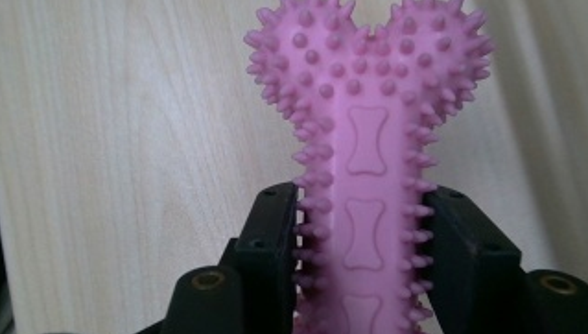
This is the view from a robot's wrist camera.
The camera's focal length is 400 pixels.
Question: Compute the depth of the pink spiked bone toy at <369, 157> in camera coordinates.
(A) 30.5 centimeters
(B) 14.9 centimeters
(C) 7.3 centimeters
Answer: (C)

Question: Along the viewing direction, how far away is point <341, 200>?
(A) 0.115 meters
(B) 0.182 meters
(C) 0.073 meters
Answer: (C)

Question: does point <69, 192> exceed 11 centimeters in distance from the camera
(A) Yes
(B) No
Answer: (A)

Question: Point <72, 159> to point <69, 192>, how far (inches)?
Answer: 0.5 inches

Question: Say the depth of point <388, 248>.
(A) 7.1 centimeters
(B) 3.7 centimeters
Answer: (A)

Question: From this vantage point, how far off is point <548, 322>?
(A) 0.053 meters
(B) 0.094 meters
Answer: (A)

